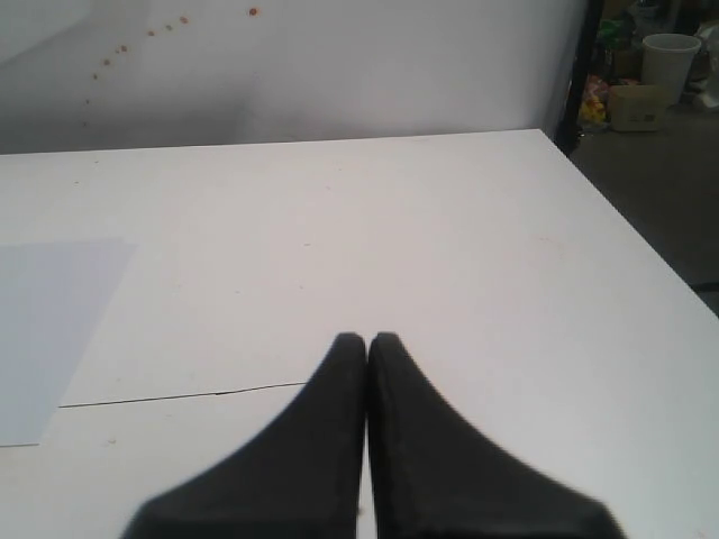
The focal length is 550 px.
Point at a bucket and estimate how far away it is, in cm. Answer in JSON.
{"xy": [670, 53], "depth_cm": 276.4}
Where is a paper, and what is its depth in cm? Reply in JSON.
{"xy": [58, 286], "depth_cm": 44.2}
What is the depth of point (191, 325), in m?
0.402
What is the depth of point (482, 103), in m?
0.733
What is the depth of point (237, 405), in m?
0.339
